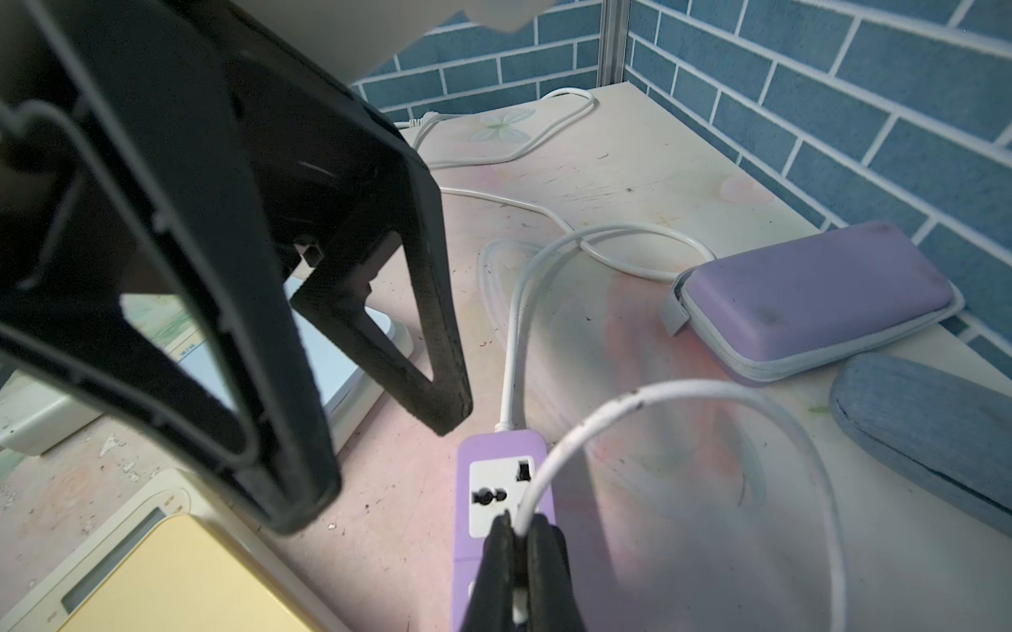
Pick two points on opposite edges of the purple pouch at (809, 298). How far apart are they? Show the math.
True size ≈ 8.1 cm
Opposite edges: (790, 241), (831, 362)
Apparent size = sqrt((831 - 790)^2 + (362 - 241)^2) = 128 px
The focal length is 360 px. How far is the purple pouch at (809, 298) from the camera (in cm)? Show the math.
Depth = focal length * true size / apparent size = 360 * 8.1 / 128 = 22.8 cm
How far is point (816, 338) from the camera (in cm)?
20.6
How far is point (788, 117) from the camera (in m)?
0.320
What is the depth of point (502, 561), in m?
0.076
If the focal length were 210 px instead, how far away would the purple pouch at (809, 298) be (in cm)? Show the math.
Depth = focal length * true size / apparent size = 210 * 8.1 / 128 = 13.3 cm
